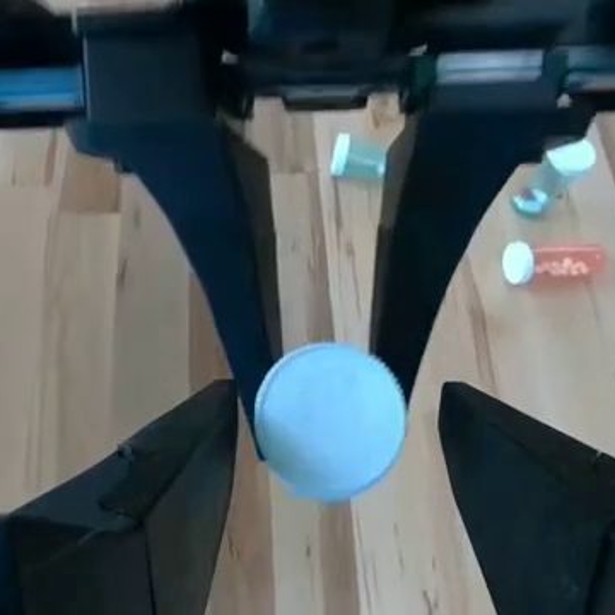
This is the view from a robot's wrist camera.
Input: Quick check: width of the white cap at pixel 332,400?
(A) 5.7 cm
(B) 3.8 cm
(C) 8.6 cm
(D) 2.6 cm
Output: (D) 2.6 cm
